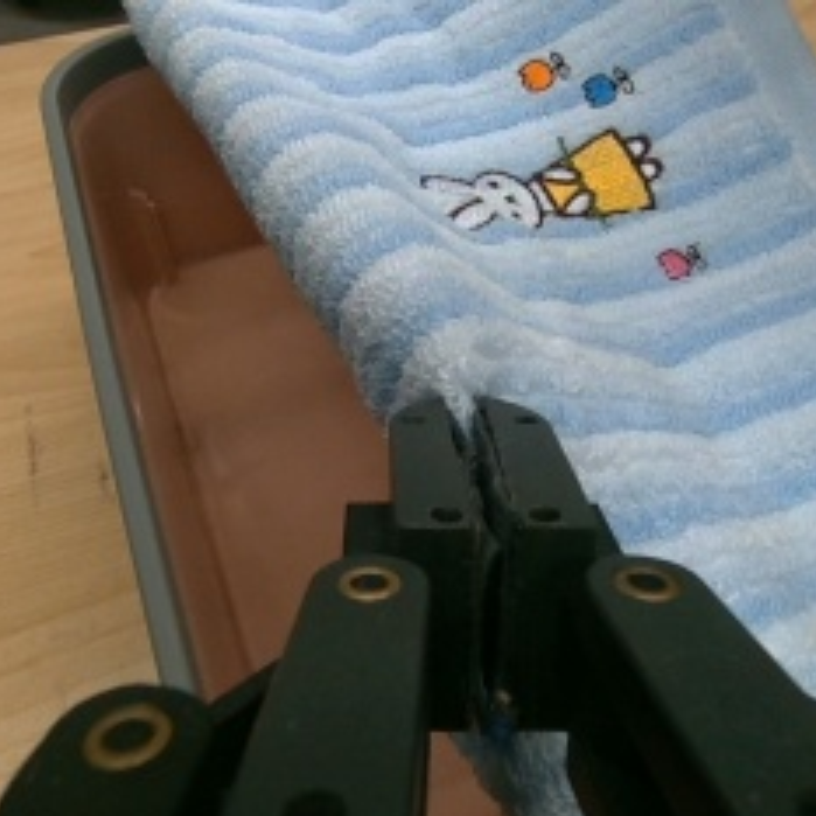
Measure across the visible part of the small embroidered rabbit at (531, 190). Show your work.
Actual size ~ 5.4 cm
Opposite edges: (448, 208), (661, 163)
Apparent size = sqrt((661 - 448)**2 + (208 - 163)**2) = 218 px
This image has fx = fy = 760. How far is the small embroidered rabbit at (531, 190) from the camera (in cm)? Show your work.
Depth = focal length * actual size / apparent size = 760 * 5.4 / 218 = 18.8 cm
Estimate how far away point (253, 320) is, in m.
0.280
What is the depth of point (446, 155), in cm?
18.3
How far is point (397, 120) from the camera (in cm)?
18.6
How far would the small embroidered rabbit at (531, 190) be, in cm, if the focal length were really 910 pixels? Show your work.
Depth = focal length * actual size / apparent size = 910 * 5.4 / 218 = 22.5 cm
